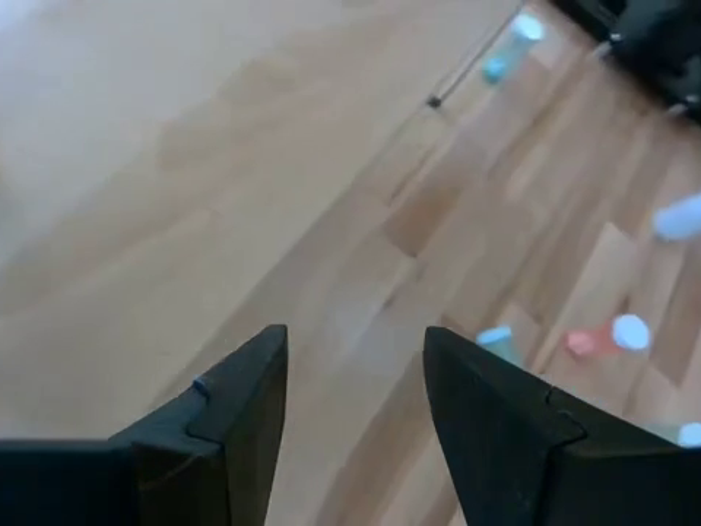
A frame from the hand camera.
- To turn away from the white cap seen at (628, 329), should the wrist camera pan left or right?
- Left.
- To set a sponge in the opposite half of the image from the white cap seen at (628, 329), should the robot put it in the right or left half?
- Left.
